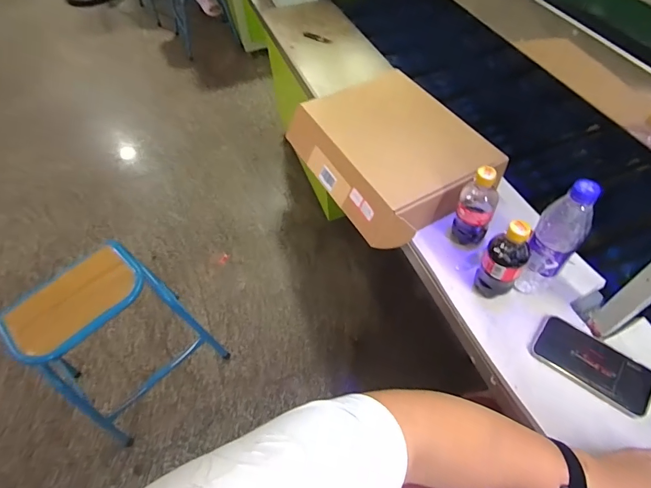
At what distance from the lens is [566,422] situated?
1.798 ft

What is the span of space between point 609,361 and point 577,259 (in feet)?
0.611

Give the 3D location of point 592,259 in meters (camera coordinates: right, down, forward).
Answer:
(0.578, 0.035, 0.837)

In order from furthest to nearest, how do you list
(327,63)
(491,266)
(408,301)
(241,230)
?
(241,230)
(408,301)
(327,63)
(491,266)

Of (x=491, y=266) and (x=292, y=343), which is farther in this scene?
(x=292, y=343)

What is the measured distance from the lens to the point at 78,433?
4.271ft

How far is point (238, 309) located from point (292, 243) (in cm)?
32.5

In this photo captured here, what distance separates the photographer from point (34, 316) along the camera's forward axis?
39.65 inches

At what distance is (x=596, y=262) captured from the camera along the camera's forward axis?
2.712 feet

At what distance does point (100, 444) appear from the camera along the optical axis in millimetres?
1291

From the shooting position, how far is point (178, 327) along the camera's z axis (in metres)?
1.480

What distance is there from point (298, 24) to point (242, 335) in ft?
3.440

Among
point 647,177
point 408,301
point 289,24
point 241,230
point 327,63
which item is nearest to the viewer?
point 647,177

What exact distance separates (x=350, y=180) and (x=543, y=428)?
1.636 feet

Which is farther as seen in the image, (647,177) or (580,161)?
(580,161)

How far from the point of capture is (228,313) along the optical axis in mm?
1500

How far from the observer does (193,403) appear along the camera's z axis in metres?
1.338

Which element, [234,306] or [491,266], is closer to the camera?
[491,266]

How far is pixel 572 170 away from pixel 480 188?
54.7cm

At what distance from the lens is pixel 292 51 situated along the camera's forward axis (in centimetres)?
116.7

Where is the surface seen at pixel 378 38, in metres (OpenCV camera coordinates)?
(0.172, -0.662, 1.283)

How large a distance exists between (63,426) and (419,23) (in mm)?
1673

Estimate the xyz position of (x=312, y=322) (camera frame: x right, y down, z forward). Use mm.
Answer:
(-43, 282, 1433)
